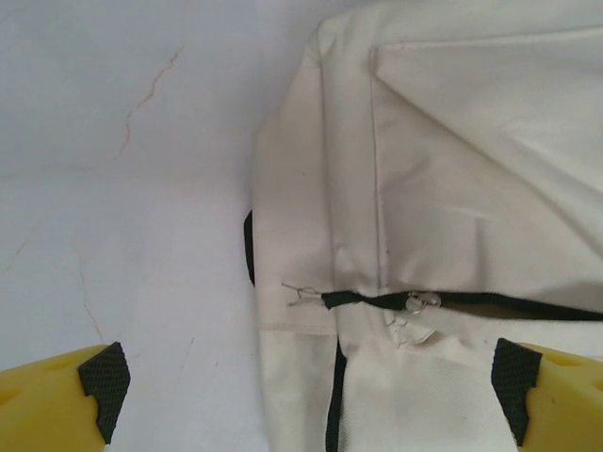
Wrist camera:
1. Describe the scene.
A cream-white fabric item, which looks like a bag, lies on a pale surface marked with thin brownish lines. It has dark zipper strips and stitched seams. Yellow gripper fingers with dark textured pads show at the lower left and right corners.
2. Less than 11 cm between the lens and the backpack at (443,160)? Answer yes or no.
no
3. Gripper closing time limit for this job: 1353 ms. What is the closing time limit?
1353 ms
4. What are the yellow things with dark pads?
They are the fingers of the gripper.
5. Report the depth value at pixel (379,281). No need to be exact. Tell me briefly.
The range from the camera to pixel (379,281) is 21 cm.
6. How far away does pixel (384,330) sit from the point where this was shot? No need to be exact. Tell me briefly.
The photo places pixel (384,330) at a depth of 20 cm.
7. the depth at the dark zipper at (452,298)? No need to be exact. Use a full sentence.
Measured from the camera, the dark zipper at (452,298) is 19 cm away.
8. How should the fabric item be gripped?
Pinch a thick fold of the cloth gently, keeping clear of the zipper so it doesn't snag.
